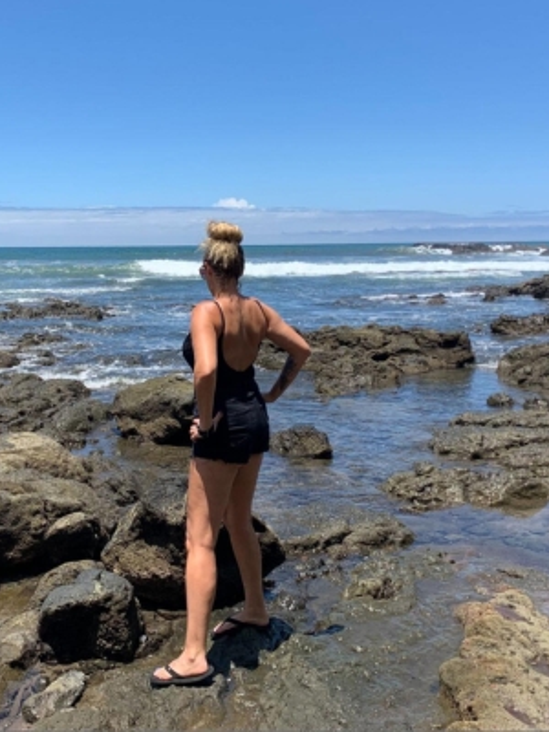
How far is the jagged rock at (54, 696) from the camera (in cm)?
411.3
